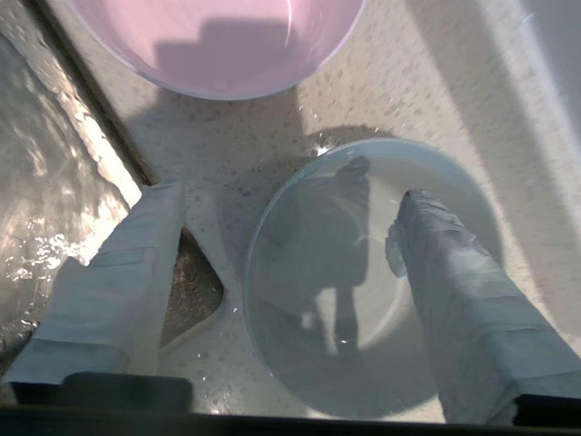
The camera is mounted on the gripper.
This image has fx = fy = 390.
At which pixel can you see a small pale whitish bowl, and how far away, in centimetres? (325, 273), 21.4 cm
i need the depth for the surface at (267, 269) 20.7 cm
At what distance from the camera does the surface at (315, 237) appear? 21.3 cm
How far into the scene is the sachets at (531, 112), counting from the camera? I can't see the sachets here.
